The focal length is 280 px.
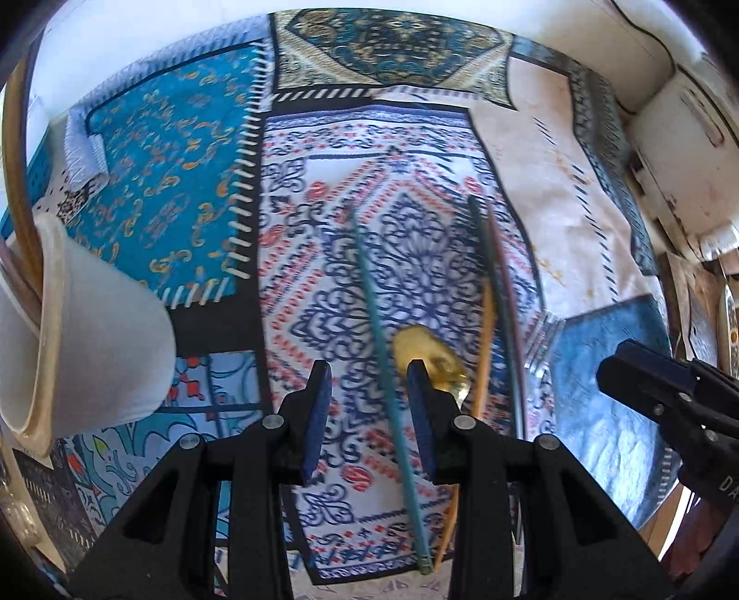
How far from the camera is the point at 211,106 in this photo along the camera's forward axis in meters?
0.176

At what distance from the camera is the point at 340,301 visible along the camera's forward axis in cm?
14.9

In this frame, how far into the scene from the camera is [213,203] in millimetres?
154

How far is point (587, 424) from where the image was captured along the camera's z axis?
14.9 centimetres

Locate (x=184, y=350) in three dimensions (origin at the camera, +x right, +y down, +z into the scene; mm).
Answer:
(-102, 29, 131)

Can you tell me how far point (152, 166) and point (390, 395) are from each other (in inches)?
9.36

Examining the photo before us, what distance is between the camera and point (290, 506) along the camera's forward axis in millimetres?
117

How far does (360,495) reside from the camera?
124 mm

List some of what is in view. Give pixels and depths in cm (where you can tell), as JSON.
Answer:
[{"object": "patterned cloth", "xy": [531, 185], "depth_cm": 19.1}, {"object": "gold spoon", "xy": [427, 353]}, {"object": "gold handle", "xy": [485, 342], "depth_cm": 15.0}, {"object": "dark green chopstick", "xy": [501, 297], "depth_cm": 15.6}, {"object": "teal chopstick", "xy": [388, 369], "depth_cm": 14.3}]

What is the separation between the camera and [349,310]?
0.488 feet

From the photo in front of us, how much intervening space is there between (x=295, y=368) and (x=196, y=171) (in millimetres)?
153

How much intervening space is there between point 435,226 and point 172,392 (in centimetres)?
18.3

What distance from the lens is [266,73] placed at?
0.192 metres

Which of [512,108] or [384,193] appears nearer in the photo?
[384,193]

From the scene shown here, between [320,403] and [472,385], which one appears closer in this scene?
[320,403]

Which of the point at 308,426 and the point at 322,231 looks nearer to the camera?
the point at 308,426

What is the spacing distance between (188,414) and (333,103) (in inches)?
9.49

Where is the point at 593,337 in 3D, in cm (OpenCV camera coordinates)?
(17.1, 3.1, 16.6)
